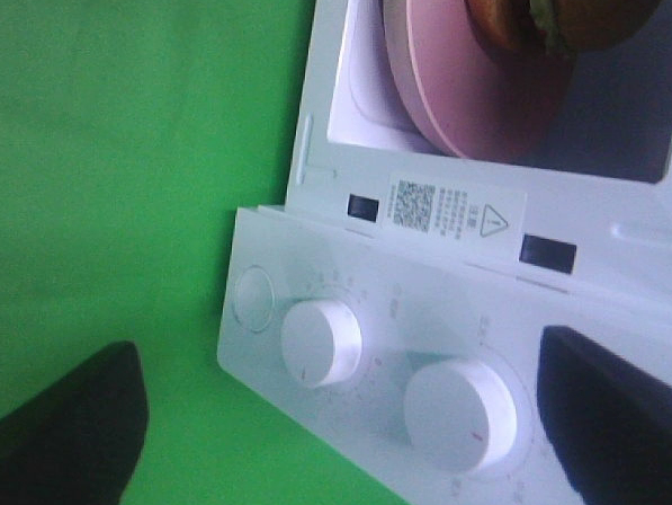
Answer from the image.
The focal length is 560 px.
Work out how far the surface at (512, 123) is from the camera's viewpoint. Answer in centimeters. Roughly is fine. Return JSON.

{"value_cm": 39}

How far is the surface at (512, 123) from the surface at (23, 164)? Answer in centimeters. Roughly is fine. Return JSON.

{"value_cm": 30}

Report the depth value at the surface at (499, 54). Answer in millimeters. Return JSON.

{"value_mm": 383}

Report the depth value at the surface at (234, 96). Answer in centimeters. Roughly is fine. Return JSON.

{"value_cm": 30}

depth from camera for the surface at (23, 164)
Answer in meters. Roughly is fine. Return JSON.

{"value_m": 0.24}

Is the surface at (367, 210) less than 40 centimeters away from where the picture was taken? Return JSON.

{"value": true}

